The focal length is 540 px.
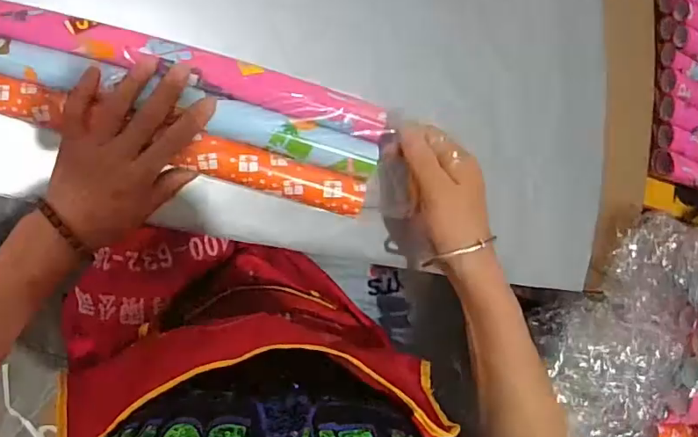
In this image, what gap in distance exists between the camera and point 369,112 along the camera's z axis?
39.6 cm

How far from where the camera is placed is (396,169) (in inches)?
16.03

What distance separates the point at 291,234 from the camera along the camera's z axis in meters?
0.448

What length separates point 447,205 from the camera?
376 millimetres

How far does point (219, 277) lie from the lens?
51.4cm

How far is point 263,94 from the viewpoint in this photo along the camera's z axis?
0.380 m

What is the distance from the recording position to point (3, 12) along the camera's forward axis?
0.321 meters

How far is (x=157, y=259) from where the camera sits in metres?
0.478

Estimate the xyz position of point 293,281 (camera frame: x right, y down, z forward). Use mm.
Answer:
(-55, 64, 546)

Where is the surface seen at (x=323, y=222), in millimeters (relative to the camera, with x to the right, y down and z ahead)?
(-22, 3, 457)

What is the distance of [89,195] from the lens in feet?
1.126
